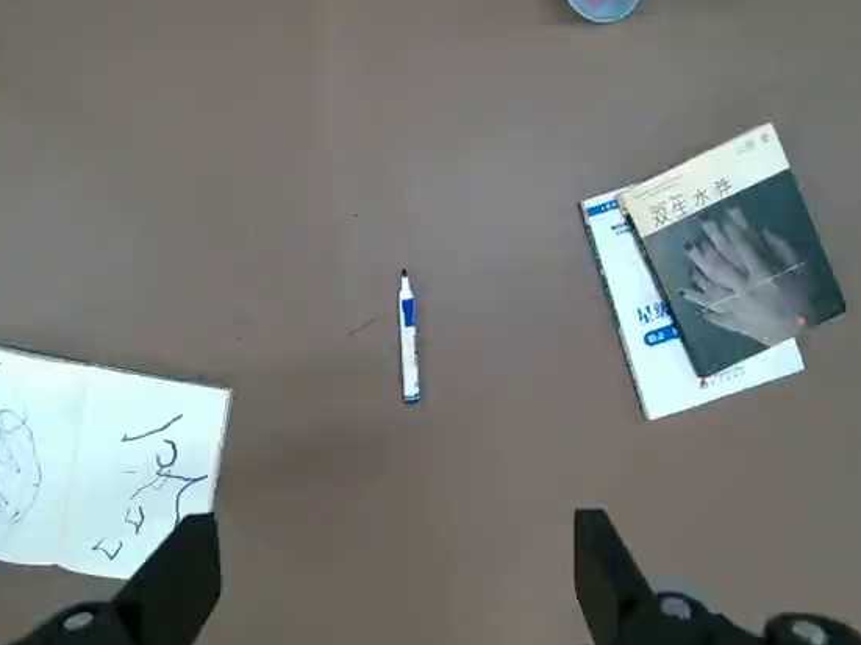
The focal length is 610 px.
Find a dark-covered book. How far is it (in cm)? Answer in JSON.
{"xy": [722, 222], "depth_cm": 60.4}
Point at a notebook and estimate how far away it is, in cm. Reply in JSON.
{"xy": [69, 464], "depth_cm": 61.4}
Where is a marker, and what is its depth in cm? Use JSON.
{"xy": [407, 300], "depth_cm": 61.6}
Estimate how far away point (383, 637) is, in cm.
64.2
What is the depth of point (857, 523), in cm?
64.8
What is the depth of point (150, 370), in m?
0.62
